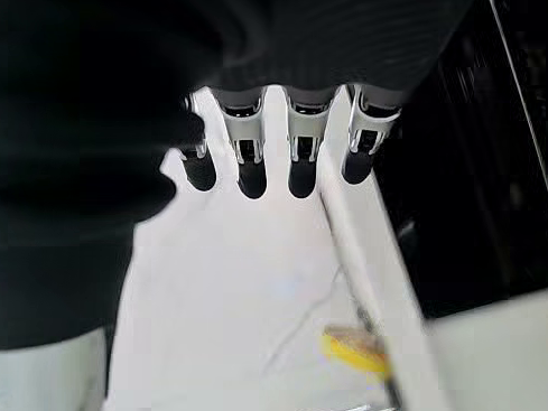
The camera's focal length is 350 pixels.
> I'm trying to tell which is farther from the camera, the spot at (x=53, y=345) or the spot at (x=371, y=120).
the spot at (x=371, y=120)
> Tell me the distance from the viewpoint to the spot at (x=274, y=265).
about 73.7 centimetres
> Please report the distance between the lens and the spot at (x=157, y=308).
about 74.7 centimetres
> So how far away from us is the spot at (x=269, y=363) in this picture?
about 70.9 centimetres
> How far does the spot at (x=95, y=264) lie from the point of view of this shot?
about 6.3 centimetres
> Could you estimate how far the spot at (x=315, y=264) is from the camera?
about 72.8 centimetres
> Could you tell me how far apart the spot at (x=53, y=345) and the spot at (x=269, y=363) really are?
about 71.3 centimetres
